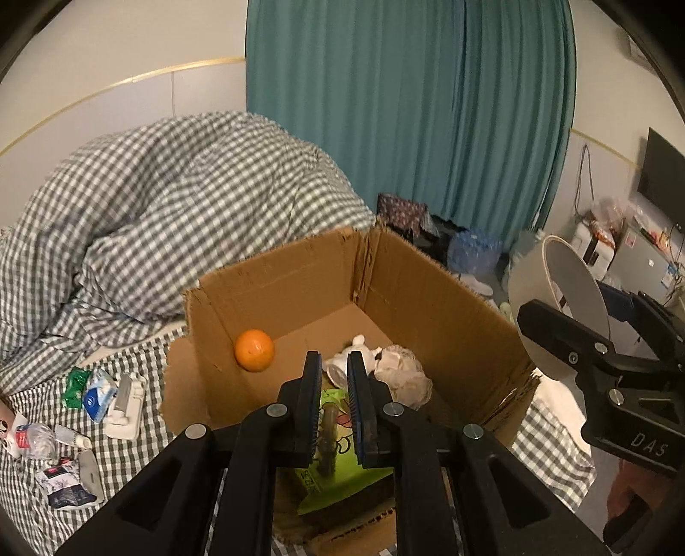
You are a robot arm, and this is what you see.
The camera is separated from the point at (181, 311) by 364 millimeters.
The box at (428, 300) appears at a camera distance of 294 millimeters.
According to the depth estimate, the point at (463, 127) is 1568 millimeters from the camera.
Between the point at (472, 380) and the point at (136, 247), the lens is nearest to the point at (472, 380).
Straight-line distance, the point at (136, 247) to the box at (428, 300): 401 millimeters.
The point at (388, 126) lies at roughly 1446 millimeters from the camera.
